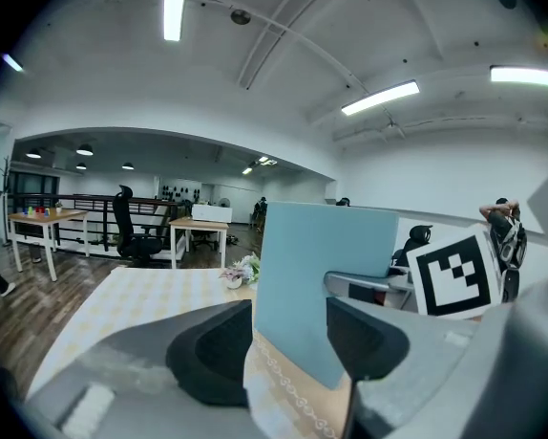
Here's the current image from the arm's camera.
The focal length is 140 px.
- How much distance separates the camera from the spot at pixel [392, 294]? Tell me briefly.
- About 0.3 ft.
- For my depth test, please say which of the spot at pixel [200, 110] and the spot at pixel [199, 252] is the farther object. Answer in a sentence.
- That would be the spot at pixel [199, 252].
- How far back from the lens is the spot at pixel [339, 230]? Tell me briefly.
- About 0.6 ft from the camera.
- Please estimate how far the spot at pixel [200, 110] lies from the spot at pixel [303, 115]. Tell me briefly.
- About 7.0 ft apart.
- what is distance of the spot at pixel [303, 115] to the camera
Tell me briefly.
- Somewhere near 9.4 ft.
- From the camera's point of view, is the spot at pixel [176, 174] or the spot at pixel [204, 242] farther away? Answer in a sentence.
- It's the spot at pixel [176, 174].
